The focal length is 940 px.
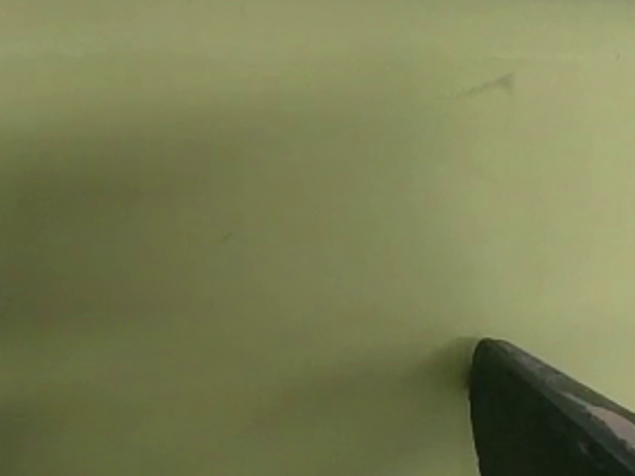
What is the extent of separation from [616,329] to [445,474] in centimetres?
3.8

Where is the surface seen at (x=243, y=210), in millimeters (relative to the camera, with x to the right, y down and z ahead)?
(-11, -4, 130)

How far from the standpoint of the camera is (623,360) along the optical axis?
15.9cm

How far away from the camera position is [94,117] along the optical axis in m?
0.120

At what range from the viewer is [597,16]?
157mm

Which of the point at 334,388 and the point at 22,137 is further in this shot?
the point at 334,388

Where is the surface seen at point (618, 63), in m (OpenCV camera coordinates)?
(0.048, -0.028, 0.157)

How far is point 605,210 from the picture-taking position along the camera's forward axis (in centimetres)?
15.6

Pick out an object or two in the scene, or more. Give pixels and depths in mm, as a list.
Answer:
- green box (488, 159): 147 mm

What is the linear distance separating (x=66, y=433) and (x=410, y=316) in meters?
0.053

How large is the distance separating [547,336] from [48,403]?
7.8 cm

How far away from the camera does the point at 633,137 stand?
0.158 m

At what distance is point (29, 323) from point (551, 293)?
3.19 inches

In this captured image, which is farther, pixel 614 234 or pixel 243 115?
pixel 614 234

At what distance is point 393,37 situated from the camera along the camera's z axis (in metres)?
0.141

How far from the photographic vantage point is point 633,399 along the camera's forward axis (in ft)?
0.528

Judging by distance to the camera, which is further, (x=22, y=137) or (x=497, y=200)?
(x=497, y=200)

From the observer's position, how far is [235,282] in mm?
130
